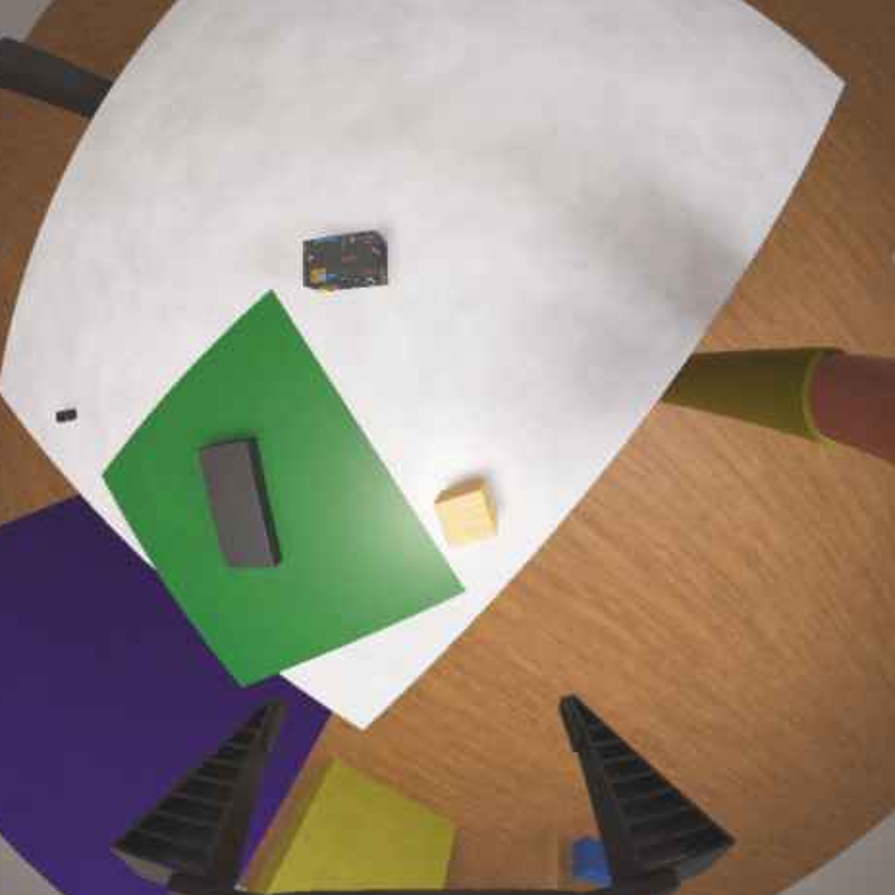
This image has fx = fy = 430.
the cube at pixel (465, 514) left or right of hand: right
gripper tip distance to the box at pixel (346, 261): 11.9 inches
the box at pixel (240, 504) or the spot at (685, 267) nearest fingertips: the box at pixel (240, 504)
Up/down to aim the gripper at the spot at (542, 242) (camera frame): up
